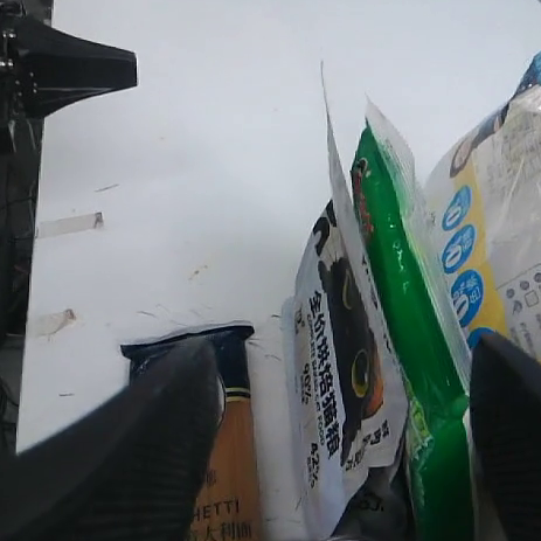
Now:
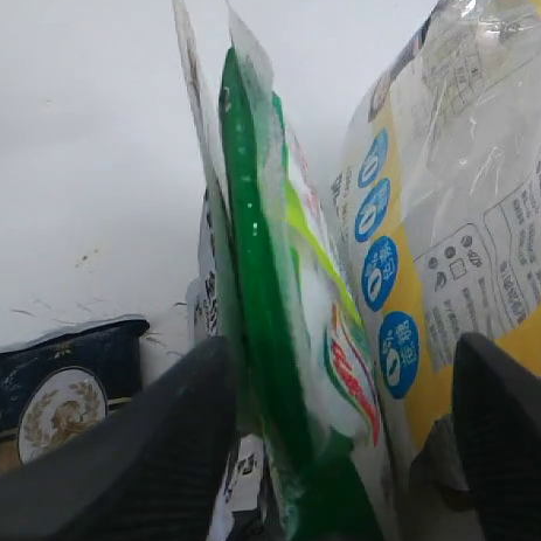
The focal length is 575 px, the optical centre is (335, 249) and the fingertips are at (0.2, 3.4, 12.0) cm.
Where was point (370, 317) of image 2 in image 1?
[460, 331]
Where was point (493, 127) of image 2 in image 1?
out of view
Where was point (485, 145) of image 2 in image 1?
out of view
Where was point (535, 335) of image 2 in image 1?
out of view
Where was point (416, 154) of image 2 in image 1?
[498, 208]
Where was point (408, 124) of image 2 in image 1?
[489, 184]
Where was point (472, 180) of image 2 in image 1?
out of view
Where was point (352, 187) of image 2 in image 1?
[436, 229]
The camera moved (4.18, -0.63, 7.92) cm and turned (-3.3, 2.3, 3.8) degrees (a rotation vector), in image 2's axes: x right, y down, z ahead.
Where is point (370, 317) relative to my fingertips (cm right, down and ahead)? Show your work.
Same point in image 1: (460, 331)
Lens distortion: small
With the camera's turn undone = (460, 331) rotated by (3.3, -2.3, -3.8) degrees = (439, 289)
Disparity in x = 439 - 370 = 69 px
Pixels from centre = 439 - 335 = 104 px
Depth = (focal length * move right - pixels from centre * move ahead) / disparity = (575 * 4.18 - 104 * 7.92) / 69 = (2403.5 - 823.68) / 69 = 1579.82 / 69 = 22.9 cm
Right of the camera = (x - centre x) * depth / focal length = (370 - 335) * 22.9 / 575 = 1.4 cm
Down from the camera = (y - centre y) * depth / focal length = (317 - 249) * 22.9 / 575 = 2.7 cm
From the fingertips = (right, down, depth) - fingertips = (1.4, 2.7, 22.9) - (0.2, 3.4, 12.0) = (1.2, -0.7, 10.9) cm
Would the fingertips close on that exact spot? no
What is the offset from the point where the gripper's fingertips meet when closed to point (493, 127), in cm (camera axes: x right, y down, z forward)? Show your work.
Same point in image 1: out of view, so can't triangulate
Depth: about 22.7 cm
Right of the camera = (x - centre x) * depth / focal length = (493 - 335) * 22.7 / 575 = 6.2 cm
Down from the camera = (y - centre y) * depth / focal length = (127 - 249) * 22.7 / 575 = -4.8 cm
From the fingertips = (right, down, depth) - fingertips = (6.2, -4.8, 22.7) - (0.2, 3.4, 12.0) = (6.0, -8.2, 10.7) cm
Would the fingertips close on that exact spot? no
